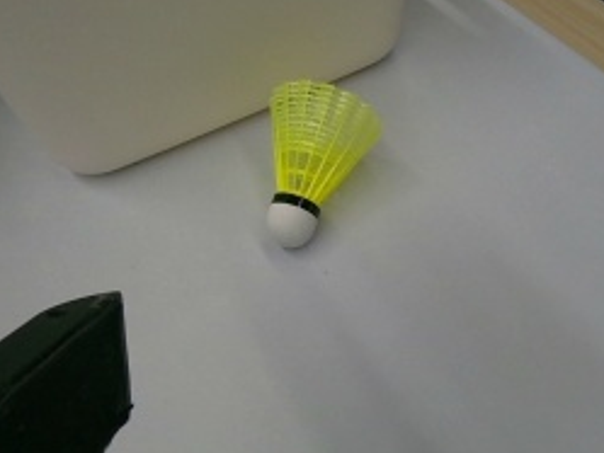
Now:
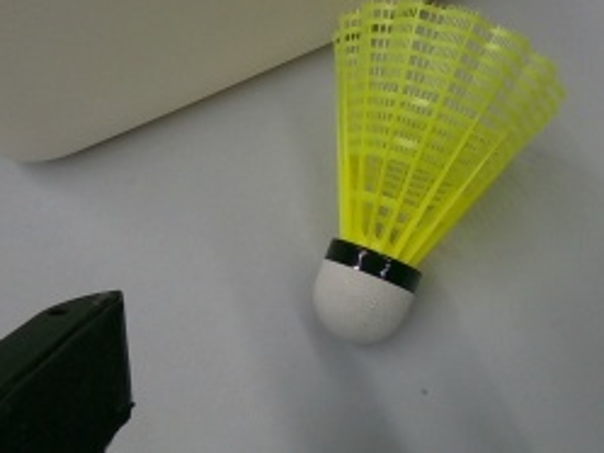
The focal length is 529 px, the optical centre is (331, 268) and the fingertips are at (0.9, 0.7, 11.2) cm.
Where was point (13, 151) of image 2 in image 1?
[80, 162]
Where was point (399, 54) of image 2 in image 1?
[301, 103]
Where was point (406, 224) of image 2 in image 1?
[310, 180]
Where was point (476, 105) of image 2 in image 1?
[338, 124]
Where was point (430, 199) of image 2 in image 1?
[320, 170]
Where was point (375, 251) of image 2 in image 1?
[296, 194]
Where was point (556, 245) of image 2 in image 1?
[390, 201]
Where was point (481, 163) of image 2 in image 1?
[343, 153]
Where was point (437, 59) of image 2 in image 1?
[318, 105]
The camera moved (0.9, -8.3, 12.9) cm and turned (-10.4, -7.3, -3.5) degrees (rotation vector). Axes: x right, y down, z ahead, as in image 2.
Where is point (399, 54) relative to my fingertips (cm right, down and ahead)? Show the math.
Match in image 1: (301, 103)
Lens distortion: small
Corrected for the turn = (301, 103) rotated by (10.4, 7.3, 3.5) degrees = (383, -10)
Parallax in y = -10 - 54 = -64 px
Pixels from centre = -10 - 268 = -278 px
Depth = (focal length · move down - pixels from centre · move ahead) / parallax = (529 · (-8.3) - (-278) · 12.9) / (-64) = (-4390.7 - (-3586.2)) / (-64) = -804.5 / (-64) = 12.6 cm
Right of the camera = (x - centre x) · depth / focal length = (399 - 331) · 12.6 / 529 = 1.6 cm
Down from the camera = (y - centre y) · depth / focal length = (54 - 268) · 12.6 / 529 = -5.1 cm
Offset = (right, down, depth) - fingertips = (1.6, -5.1, 12.6) - (0.9, 0.7, 11.2) = (0.7, -5.8, 1.4) cm
Between the fingers? no
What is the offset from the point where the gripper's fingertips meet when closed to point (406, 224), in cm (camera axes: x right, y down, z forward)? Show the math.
Match in image 1: (310, 180)
Lens distortion: small
Corrected for the turn = (310, 180) rotated by (10.4, 7.3, 3.5) degrees = (387, 77)
Parallax in y = 77 - 224 = -147 px
Pixels from centre = 77 - 268 = -191 px
Depth = (focal length · move down - pixels from centre · move ahead) / parallax = (529 · (-8.3) - (-191) · 12.9) / (-147) = (-4390.7 - (-2463.9)) / (-147) = -1926.8 / (-147) = 13.1 cm
Right of the camera = (x - centre x) · depth / focal length = (406 - 331) · 13.1 / 529 = 1.9 cm
Down from the camera = (y - centre y) · depth / focal length = (224 - 268) · 13.1 / 529 = -1.1 cm
Offset = (right, down, depth) - fingertips = (1.9, -1.1, 13.1) - (0.9, 0.7, 11.2) = (1.0, -1.8, 1.9) cm
Between the fingers? no
